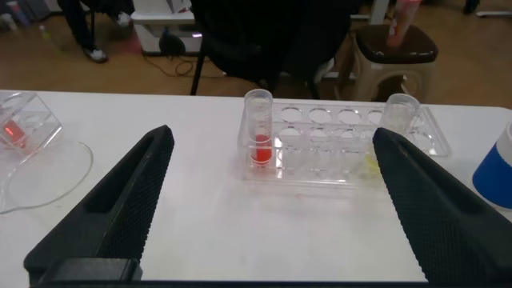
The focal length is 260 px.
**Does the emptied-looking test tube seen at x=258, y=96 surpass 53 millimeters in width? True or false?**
false

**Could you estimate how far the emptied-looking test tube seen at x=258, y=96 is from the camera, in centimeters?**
28.3 centimeters

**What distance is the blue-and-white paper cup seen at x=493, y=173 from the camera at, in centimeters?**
29.3 centimeters

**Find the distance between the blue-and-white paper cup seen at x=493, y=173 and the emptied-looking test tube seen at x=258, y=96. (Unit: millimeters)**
281 millimeters

